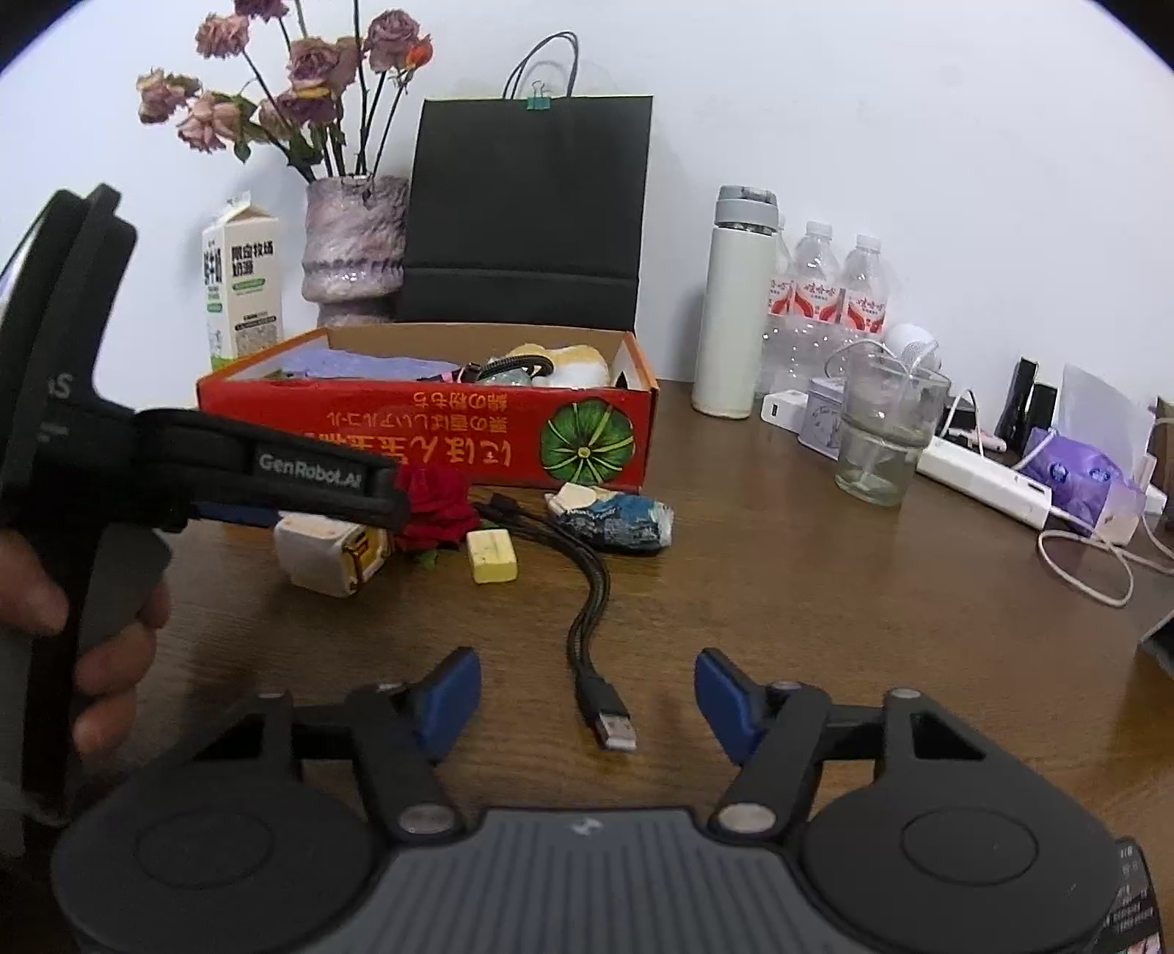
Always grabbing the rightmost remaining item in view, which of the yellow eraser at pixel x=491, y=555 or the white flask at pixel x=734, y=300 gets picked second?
The yellow eraser.
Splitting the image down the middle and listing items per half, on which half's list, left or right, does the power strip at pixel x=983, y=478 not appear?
Left.
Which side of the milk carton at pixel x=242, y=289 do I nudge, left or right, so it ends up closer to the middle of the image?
Left.
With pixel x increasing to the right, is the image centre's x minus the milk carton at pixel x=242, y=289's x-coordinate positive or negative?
Positive.
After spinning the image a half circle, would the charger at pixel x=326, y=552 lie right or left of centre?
Right.
